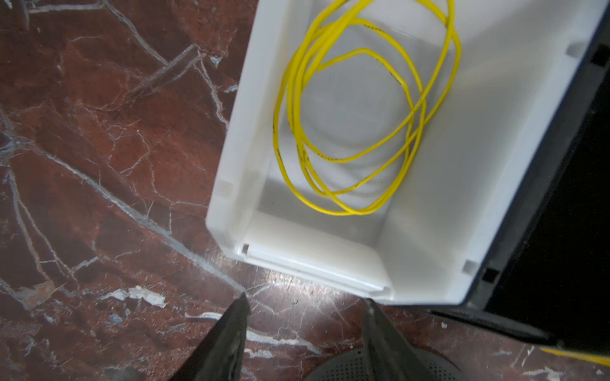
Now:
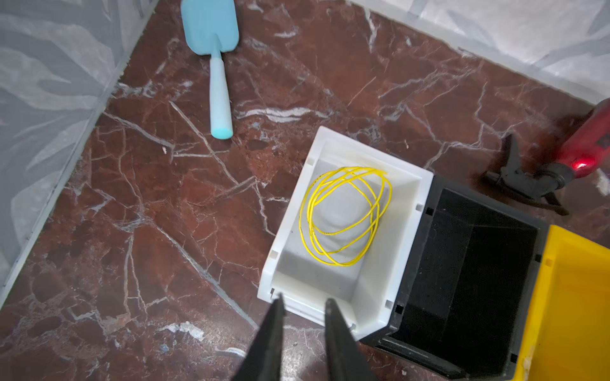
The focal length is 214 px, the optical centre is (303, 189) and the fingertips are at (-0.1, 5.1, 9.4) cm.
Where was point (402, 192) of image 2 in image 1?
[502, 35]
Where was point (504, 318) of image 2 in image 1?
out of view
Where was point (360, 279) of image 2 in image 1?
[393, 214]
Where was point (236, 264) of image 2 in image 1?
[192, 203]
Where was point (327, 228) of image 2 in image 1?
[331, 148]
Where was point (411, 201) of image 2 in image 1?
[549, 38]
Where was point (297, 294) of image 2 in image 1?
[288, 248]
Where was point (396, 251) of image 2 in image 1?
[500, 163]
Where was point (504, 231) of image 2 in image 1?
out of view
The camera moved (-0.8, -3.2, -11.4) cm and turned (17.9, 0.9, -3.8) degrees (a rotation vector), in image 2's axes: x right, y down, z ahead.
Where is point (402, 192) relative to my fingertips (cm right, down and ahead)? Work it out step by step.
Same point in image 1: (502, 35)
Lens distortion: small
Corrected for the turn = (502, 35) rotated by (-17.9, -0.9, 3.8) degrees = (475, 132)
Shift in x = 475 - 402 = 73 px
Pixels from centre = 475 - 303 = 172 px
Depth = (focal length * move right - pixels from centre * move ahead) / shift = (214 * (-0.8) - 172 * (-11.4)) / 73 = (-171.2 - (-1960.8)) / 73 = 1789.6 / 73 = 24.5 cm
Right of the camera = (x - centre x) * depth / focal length = (402 - 303) * 24.5 / 214 = 11.3 cm
Down from the camera = (y - centre y) * depth / focal length = (192 - 189) * 24.5 / 214 = 0.3 cm
Offset = (right, down, depth) - fingertips = (11.3, 0.3, 24.5) - (-0.1, 5.1, 9.4) = (11.4, -4.8, 15.1) cm
Would the fingertips close on that exact spot? no
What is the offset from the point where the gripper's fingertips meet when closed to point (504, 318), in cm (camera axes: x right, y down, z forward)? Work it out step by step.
Same point in image 1: out of view, so can't triangulate
Estimated depth ≈ 20.8 cm
Right of the camera ≈ 19.6 cm
Down from the camera ≈ 11.7 cm
Offset = (right, down, depth) - fingertips = (19.6, 11.7, 20.8) - (-0.1, 5.1, 9.4) = (19.7, 6.6, 11.4) cm
Would the fingertips close on that exact spot? no
